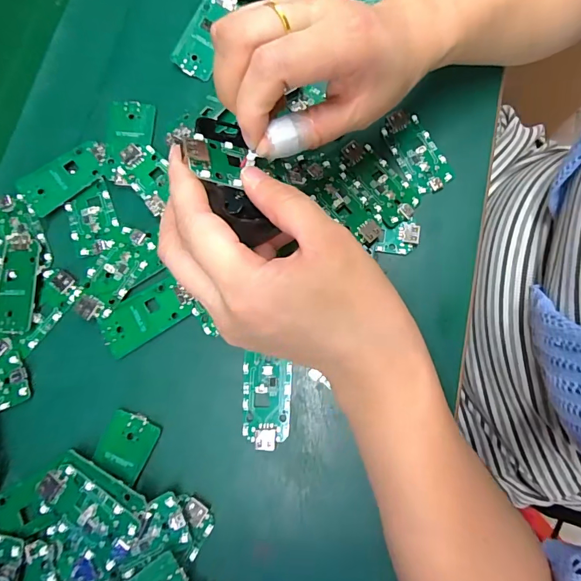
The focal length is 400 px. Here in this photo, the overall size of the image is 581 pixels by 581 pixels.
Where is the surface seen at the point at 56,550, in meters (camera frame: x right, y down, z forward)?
(-0.135, 0.149, 0.271)

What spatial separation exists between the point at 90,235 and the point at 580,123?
4.098 ft

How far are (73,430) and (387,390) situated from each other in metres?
0.208

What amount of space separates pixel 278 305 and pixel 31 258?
213 mm

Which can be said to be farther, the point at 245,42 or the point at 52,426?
the point at 52,426

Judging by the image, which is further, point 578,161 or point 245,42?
point 578,161

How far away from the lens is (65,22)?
12.38 inches

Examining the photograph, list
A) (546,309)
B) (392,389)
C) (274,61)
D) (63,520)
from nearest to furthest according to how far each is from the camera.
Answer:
(274,61) → (392,389) → (546,309) → (63,520)

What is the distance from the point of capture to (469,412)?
39.2cm

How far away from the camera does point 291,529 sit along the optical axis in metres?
0.263

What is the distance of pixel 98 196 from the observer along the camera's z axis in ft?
0.954

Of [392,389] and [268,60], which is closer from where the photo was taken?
[268,60]

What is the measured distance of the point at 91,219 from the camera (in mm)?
289

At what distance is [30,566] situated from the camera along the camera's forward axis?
26.8 centimetres

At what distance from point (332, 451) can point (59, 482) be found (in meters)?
0.160

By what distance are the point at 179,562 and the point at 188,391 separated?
92 mm

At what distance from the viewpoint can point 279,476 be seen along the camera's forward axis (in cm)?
26.2

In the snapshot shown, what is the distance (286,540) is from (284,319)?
0.570 feet

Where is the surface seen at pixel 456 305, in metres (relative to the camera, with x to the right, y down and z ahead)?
(0.115, 0.009, 0.270)

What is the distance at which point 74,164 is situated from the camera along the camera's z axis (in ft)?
0.955

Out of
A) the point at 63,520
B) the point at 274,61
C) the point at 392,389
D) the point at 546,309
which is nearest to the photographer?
the point at 274,61

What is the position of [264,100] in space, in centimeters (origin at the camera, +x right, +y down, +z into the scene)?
(-1.1, -8.1, 16.2)

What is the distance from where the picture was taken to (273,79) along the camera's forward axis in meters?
0.154
